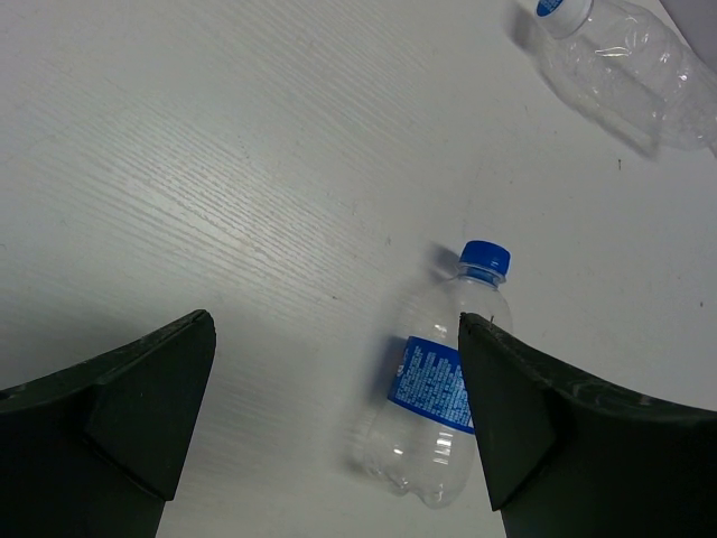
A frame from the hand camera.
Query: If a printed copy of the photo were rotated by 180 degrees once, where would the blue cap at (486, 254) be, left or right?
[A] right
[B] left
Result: B
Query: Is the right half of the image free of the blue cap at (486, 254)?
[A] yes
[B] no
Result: B
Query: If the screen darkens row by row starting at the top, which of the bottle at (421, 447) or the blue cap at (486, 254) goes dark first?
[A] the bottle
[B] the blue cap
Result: B
